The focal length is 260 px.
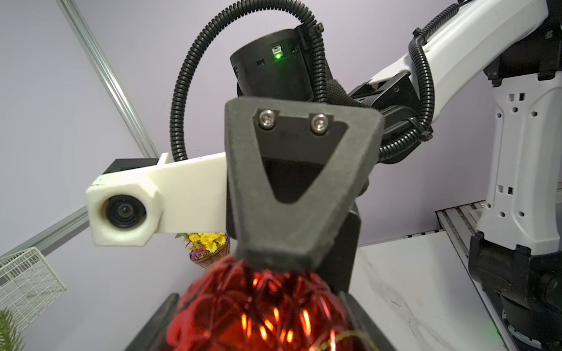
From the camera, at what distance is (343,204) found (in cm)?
7.2

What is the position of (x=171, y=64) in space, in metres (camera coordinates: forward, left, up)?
(0.689, 0.309, 0.294)

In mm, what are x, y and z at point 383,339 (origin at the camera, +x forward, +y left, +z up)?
(76, -28, -43)

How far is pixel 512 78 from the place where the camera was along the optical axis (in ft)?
0.984

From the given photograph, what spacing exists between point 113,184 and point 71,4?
87.9cm

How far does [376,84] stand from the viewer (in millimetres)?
251

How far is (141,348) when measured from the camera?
2.60 inches

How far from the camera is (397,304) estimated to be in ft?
1.689

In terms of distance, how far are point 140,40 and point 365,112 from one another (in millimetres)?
788

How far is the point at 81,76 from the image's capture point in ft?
2.216

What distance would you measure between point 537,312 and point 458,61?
1.001 feet

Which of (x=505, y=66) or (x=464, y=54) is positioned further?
(x=505, y=66)

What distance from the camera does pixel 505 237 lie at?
337 millimetres

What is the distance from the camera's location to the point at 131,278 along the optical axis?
0.665 metres

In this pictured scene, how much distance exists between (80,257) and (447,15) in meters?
0.770

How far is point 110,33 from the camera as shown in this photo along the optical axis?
0.690m

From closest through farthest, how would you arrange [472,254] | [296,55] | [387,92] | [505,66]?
[296,55]
[387,92]
[505,66]
[472,254]

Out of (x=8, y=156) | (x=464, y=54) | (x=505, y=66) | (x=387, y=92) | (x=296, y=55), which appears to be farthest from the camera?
(x=8, y=156)

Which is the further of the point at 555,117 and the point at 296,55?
the point at 555,117

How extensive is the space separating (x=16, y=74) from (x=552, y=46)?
36.23 inches

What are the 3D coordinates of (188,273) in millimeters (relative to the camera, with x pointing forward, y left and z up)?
(832, 306, -300)

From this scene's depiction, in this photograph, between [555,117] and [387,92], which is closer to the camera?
[387,92]
